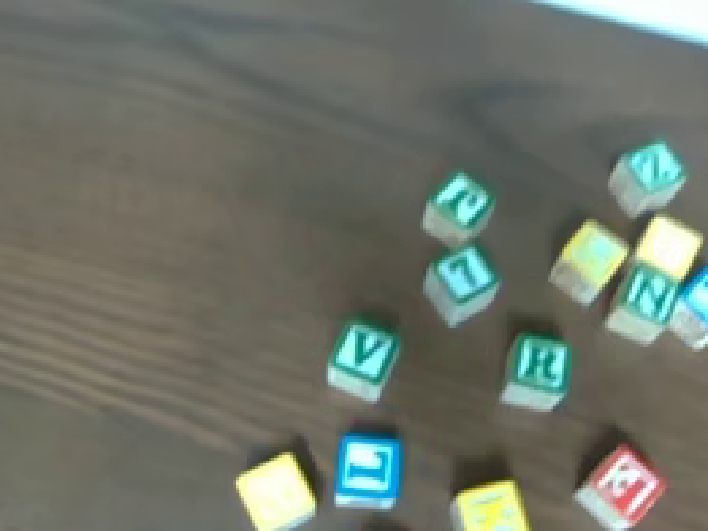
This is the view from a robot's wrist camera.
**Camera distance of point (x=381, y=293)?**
Looking through the camera, point (x=381, y=293) is about 51.0 cm away.

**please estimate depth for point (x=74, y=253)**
Measured from the camera, point (x=74, y=253) is 51.5 cm away.

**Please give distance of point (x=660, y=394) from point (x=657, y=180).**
The distance of point (x=660, y=394) from point (x=657, y=180) is about 12.6 cm.

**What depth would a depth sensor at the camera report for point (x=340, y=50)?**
The image puts point (x=340, y=50) at a depth of 58.3 cm.

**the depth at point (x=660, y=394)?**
The scene depth at point (x=660, y=394) is 48.9 cm.

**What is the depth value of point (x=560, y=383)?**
Point (x=560, y=383) has a depth from the camera of 45.9 cm.

